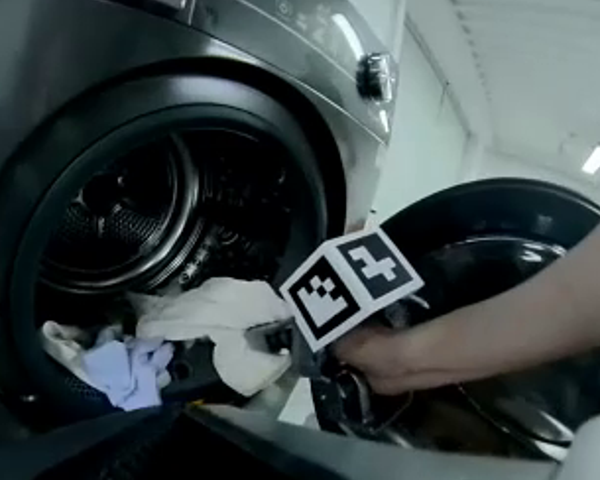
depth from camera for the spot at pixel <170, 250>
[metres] 0.726
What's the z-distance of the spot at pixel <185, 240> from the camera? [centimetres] 74.9
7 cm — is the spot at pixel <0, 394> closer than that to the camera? No.
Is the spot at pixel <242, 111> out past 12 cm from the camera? Yes.
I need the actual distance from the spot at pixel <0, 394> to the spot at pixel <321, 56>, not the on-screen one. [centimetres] 45.8
